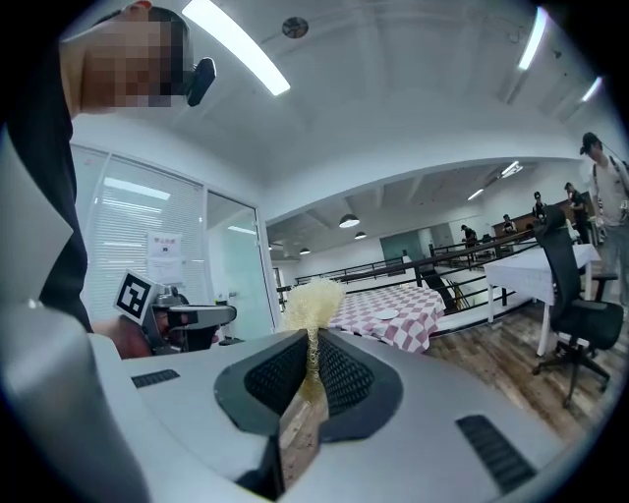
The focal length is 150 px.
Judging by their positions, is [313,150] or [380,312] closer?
[380,312]

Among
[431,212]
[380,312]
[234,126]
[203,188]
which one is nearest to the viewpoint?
[380,312]

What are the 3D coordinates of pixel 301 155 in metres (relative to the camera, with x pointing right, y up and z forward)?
(-0.246, 1.665, 2.210)

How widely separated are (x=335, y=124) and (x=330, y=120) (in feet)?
0.35

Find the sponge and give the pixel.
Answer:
[313,301]

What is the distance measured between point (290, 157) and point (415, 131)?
2054 mm

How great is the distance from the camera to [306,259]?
654.4 centimetres

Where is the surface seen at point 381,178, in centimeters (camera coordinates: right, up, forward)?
(86.2, 99.2, 170.5)

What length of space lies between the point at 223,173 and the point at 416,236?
692.1 centimetres

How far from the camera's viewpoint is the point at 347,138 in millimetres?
1926

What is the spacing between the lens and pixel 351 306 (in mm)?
1275

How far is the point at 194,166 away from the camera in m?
1.28

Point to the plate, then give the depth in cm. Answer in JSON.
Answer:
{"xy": [386, 314], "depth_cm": 86.5}

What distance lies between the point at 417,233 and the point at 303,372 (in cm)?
718.8

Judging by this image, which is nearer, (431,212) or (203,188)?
(203,188)

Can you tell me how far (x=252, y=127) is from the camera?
180.5 cm

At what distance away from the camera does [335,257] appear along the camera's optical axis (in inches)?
252.92

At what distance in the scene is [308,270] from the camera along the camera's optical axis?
6.59m

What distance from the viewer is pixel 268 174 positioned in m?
2.43
